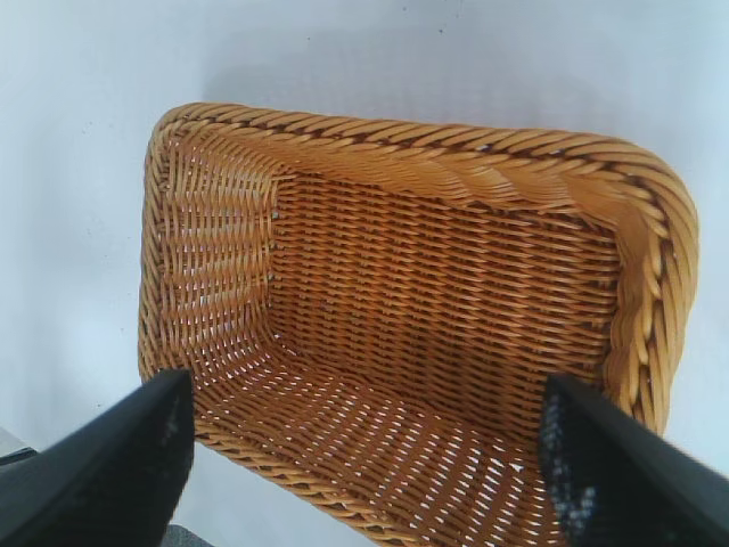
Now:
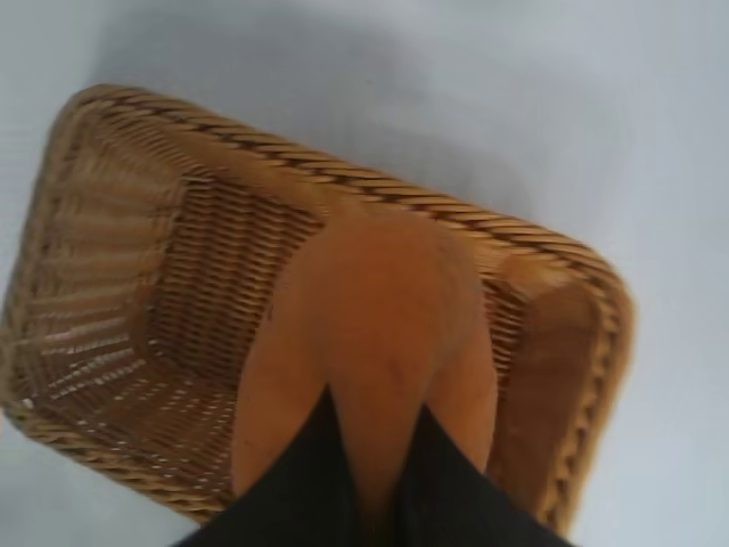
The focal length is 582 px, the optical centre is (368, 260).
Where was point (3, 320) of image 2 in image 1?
[141, 329]
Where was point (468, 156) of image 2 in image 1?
[530, 86]
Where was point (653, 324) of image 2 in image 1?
out of view
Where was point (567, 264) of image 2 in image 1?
[598, 167]
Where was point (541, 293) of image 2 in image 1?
[614, 214]
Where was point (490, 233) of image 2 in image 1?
[508, 154]
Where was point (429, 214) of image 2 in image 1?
[445, 150]
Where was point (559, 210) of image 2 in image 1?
[649, 117]
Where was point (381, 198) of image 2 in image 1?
[396, 148]
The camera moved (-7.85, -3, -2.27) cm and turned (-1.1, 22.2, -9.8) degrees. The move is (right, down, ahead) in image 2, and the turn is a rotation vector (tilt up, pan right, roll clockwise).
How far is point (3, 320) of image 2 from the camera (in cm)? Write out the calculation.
Match in image 1: (141, 329)
Lens distortion: small
Corrected for the turn = (141, 329) rotated by (1.1, -22.2, 9.8) degrees = (-194, 262)
Parallax in x = -194 − 3 = -197 px
Pixels from centre = -194 − 368 = -562 px
Depth = (focal length × move right − pixels from centre × move ahead) ÷ parallax = (582 × (-7.85) − (-562) × (-2.27)) ÷ (-197) = (-4568.7 − 1275.74) ÷ (-197) = -5844.44 ÷ (-197) = 29.7 cm
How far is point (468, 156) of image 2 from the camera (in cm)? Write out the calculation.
Match in image 1: (530, 86)
Lens distortion: small
Corrected for the turn = (530, 86) rotated by (1.1, -22.2, 9.8) degrees = (329, 91)
Parallax in x = 329 − 468 = -139 px
Pixels from centre = 329 − 368 = -39 px
Depth = (focal length × move right − pixels from centre × move ahead) ÷ parallax = (582 × (-7.85) − (-39) × (-2.27)) ÷ (-139) = (-4568.7 − 88.53) ÷ (-139) = -4657.23 ÷ (-139) = 33.5 cm
